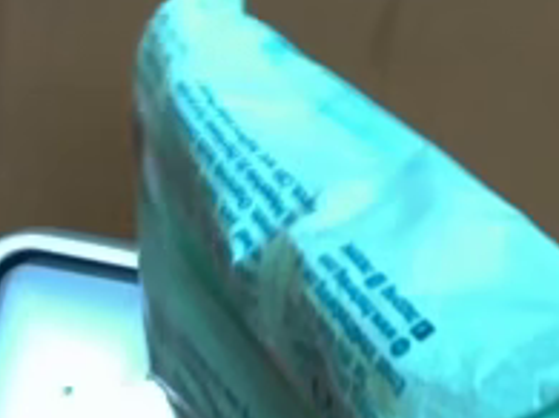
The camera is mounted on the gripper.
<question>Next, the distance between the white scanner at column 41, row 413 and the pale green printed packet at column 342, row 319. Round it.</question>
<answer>29 centimetres</answer>
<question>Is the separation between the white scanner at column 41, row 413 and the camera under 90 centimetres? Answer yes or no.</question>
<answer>yes</answer>
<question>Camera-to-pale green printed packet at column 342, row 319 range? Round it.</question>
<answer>9 centimetres</answer>
